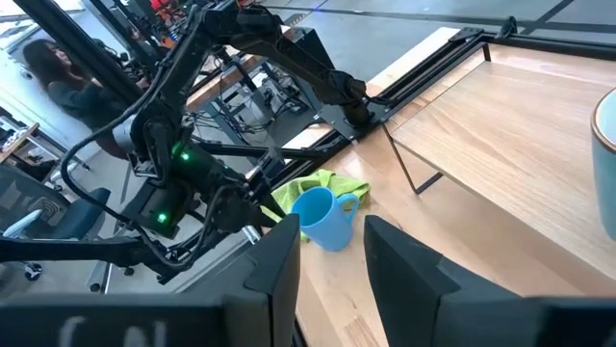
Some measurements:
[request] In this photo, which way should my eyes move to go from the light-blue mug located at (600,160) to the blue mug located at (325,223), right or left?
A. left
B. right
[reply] A
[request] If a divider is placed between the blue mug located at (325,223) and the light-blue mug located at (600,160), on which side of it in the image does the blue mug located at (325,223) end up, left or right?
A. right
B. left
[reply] B
